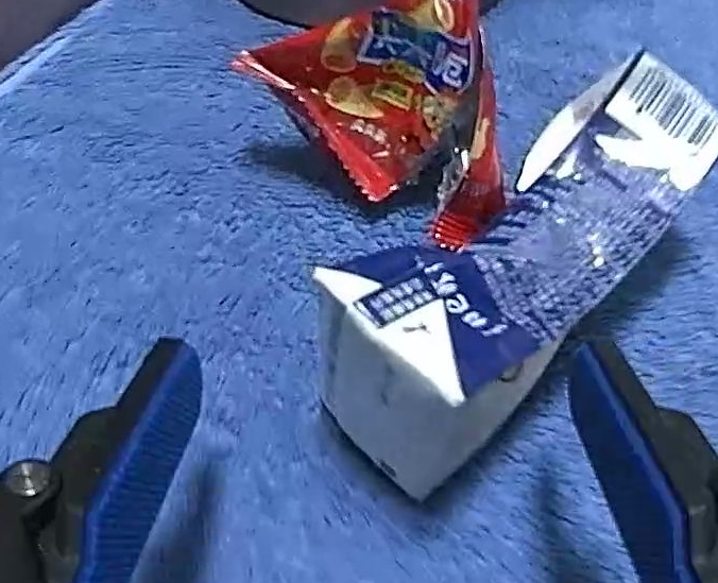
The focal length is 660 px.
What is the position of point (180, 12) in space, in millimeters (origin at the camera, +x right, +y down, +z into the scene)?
(-84, -125, 270)

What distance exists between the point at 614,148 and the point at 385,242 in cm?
7.1

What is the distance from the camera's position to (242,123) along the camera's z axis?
0.731 feet

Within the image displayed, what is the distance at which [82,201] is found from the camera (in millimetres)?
199

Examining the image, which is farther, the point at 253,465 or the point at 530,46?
the point at 530,46

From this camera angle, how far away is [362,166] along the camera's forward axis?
188 mm

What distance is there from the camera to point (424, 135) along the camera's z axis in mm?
182

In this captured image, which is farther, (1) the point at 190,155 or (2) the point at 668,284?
(1) the point at 190,155

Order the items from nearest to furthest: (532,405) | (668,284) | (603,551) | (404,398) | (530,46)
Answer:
(404,398)
(603,551)
(532,405)
(668,284)
(530,46)

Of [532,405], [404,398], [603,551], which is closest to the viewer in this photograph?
[404,398]

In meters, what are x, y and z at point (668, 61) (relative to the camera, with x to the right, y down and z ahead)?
(0.140, -0.099, 0.255)

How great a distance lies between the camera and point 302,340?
17.1 centimetres

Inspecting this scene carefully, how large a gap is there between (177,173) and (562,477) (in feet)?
0.49

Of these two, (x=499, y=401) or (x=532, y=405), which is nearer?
(x=499, y=401)

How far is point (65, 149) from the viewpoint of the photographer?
21.3 cm

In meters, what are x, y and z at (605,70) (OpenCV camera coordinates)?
(0.104, -0.090, 0.248)

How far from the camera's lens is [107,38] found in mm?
256

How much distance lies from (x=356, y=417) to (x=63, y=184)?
0.13m

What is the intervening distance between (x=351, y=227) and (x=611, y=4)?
0.651ft

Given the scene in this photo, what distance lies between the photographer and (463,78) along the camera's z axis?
0.561 feet

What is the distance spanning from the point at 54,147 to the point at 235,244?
85 mm

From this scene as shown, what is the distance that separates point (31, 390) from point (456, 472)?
4.34 inches

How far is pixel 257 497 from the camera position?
0.477 feet
